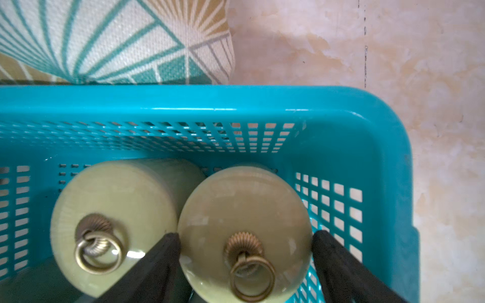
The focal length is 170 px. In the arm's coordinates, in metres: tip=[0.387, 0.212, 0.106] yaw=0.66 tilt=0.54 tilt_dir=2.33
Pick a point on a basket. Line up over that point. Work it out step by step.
Basket: pixel (210, 102)
Spot straight below the gripper: (244, 246)
Offset right in the picture ≈ -0.016 m
Offset up in the picture ≈ 0.072 m
Picture right, in the arm's axes = (cos(yaw), sin(yaw)) = (cos(0.66), sin(0.66)) = (0.790, 0.613)
Picture up, in the arm's axes = (-sin(yaw), cos(yaw)) = (-0.613, 0.790)
Move = offset right × picture right + offset up × picture up = -0.016 × (0.790, 0.613) + 0.072 × (-0.613, 0.790) = (-0.057, 0.047) m
New position = tip + move = (0.387, 0.212) + (-0.057, 0.047) = (0.330, 0.259) m
Length of the move = √((-0.057)² + 0.047²) = 0.074 m
Lined up already (within 0.02 m)? 0.074 ≥ 0.02, so no
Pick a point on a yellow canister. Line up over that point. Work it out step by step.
Yellow canister: pixel (243, 204)
Spot straight below the gripper: (244, 246)
Offset right in the picture ≈ 0.000 m
Offset up in the picture ≈ 0.023 m
Picture right, in the arm's axes = (cos(yaw), sin(yaw)) = (cos(0.66), sin(0.66)) = (0.790, 0.613)
Picture up, in the arm's axes = (-sin(yaw), cos(yaw)) = (-0.613, 0.790)
Move = offset right × picture right + offset up × picture up = 0.000 × (0.790, 0.613) + 0.023 × (-0.613, 0.790) = (-0.014, 0.018) m
New position = tip + move = (0.387, 0.212) + (-0.014, 0.018) = (0.373, 0.230) m
Length of the move = √((-0.014)² + 0.018²) = 0.023 m
Lined up already (within 0.02 m)? 0.023 ≥ 0.02, so no
